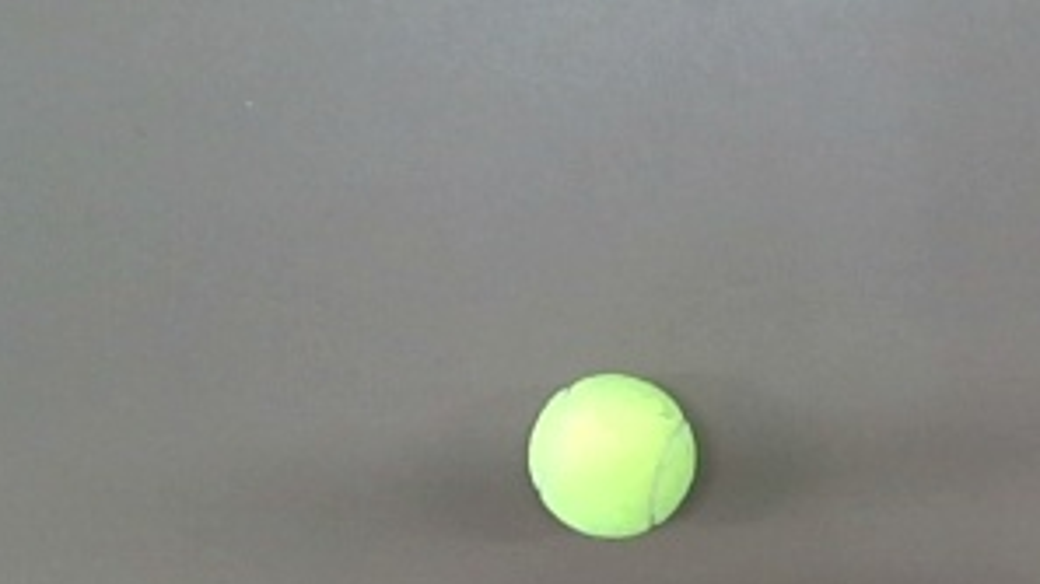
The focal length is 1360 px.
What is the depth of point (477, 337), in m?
0.57
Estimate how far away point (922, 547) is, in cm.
58.8
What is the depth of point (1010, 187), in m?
0.56
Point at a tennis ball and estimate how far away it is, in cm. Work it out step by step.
Pixel: (611, 449)
Endpoints: (530, 456), (695, 456)
Apparent size = 695 - 530 = 165 px
Physical size ≈ 6.5 cm
Distance from the camera = focal length * physical size / apparent size = 1360 * 6.5 / 165 = 53.6 cm
